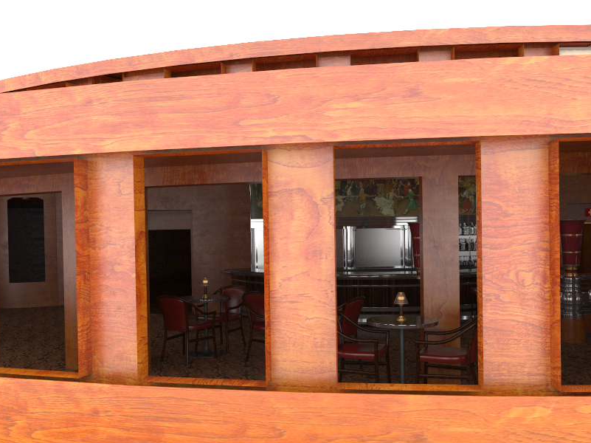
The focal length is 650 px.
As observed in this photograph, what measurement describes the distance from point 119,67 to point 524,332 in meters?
5.23

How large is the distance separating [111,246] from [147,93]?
3.43 feet

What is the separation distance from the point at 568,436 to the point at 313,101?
7.80ft

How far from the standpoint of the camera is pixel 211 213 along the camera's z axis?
15.3 m

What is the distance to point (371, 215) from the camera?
16.0 m

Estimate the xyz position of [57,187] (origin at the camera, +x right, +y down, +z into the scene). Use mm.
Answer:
(-2749, -398, 7461)

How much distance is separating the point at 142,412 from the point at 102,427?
312 millimetres

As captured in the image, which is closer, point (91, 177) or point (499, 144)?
point (499, 144)

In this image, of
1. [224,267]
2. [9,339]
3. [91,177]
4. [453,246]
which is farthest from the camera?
[224,267]

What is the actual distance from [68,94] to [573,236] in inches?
274

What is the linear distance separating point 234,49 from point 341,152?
1.76 metres

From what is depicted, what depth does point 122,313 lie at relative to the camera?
4.29m

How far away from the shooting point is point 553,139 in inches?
155

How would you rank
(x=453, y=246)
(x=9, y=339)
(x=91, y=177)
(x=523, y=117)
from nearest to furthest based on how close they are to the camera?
(x=523, y=117) → (x=91, y=177) → (x=453, y=246) → (x=9, y=339)

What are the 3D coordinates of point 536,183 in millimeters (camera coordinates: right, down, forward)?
(1419, -222, 3941)

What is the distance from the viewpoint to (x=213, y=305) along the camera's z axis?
50.2ft

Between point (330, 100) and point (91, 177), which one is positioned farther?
point (91, 177)

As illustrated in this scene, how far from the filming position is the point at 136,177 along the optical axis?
4146 millimetres

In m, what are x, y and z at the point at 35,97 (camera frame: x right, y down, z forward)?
(-1.70, -0.81, 4.22)

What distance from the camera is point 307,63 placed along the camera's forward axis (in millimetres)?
7227

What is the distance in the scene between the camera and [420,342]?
18.7ft

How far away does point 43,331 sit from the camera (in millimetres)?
10159

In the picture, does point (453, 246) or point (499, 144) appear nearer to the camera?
point (499, 144)
